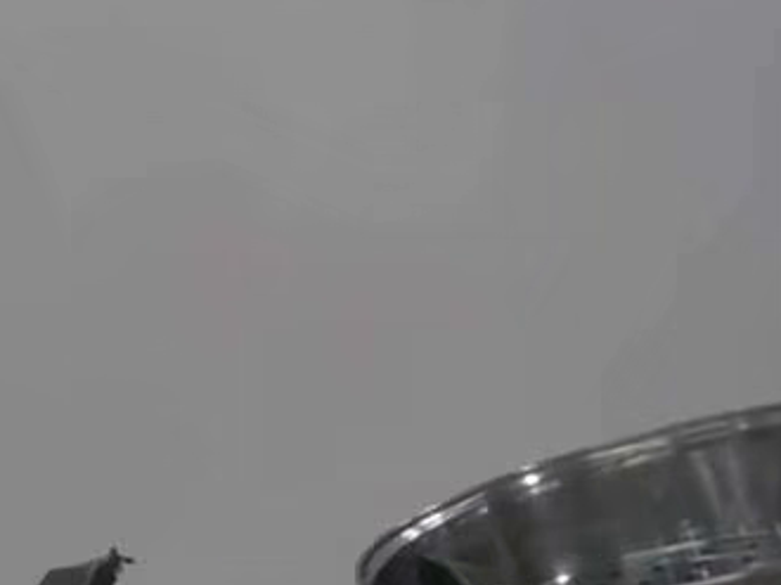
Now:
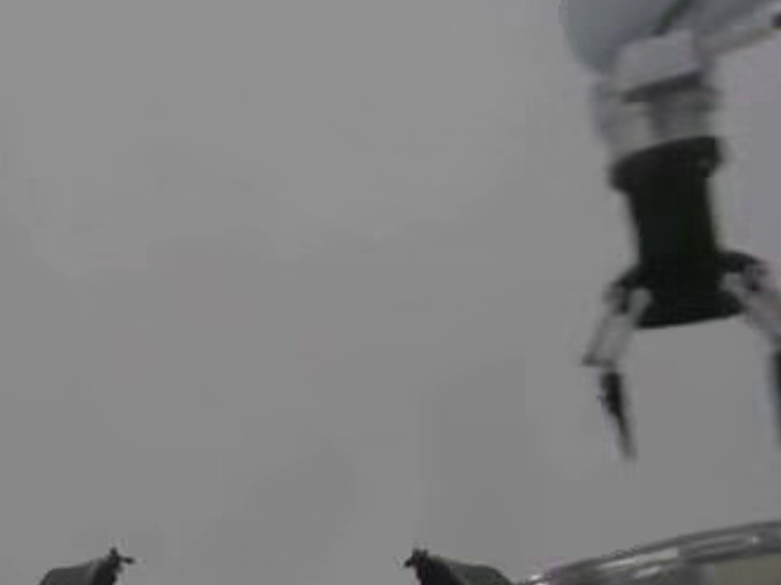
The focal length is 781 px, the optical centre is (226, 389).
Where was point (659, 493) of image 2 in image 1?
[650, 398]
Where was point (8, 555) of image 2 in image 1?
[5, 467]
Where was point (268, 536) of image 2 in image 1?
[263, 445]
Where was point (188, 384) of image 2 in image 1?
[180, 295]
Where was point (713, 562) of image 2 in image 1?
[701, 449]
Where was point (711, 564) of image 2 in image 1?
[699, 451]
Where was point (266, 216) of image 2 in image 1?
[256, 123]
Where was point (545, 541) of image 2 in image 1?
[537, 446]
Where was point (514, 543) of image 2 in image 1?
[506, 448]
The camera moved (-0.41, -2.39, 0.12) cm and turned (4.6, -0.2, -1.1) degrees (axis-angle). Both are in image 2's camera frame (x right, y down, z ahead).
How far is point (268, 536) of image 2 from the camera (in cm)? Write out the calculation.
Match in image 1: (263, 445)
Lens distortion: small
Corrected for the turn = (263, 445) rotated by (-4.6, 0.2, 1.1) degrees = (264, 509)
Shift in y = 509 - 536 = -27 px
Pixels from centre = 509 - 389 = 120 px
Depth = (focal length * move down - pixels from centre * move ahead) / shift = (781 * (-2.39) - 120 * 0.12) / (-27) = (-1866.59 - 14.4) / (-27) = -1880.99 / (-27) = 69.7 cm
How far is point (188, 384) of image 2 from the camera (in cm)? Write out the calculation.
Match in image 1: (180, 295)
Lens distortion: small
Corrected for the turn = (180, 295) rotated by (-4.6, 0.2, 1.1) degrees = (184, 357)
Shift in y = 357 - 384 = -27 px
Pixels from centre = 357 - 389 = -32 px
Depth = (focal length * move down - pixels from centre * move ahead) / shift = (781 * (-2.39) - (-32) * 0.12) / (-27) = (-1866.59 - (-3.84)) / (-27) = -1862.75 / (-27) = 69.0 cm
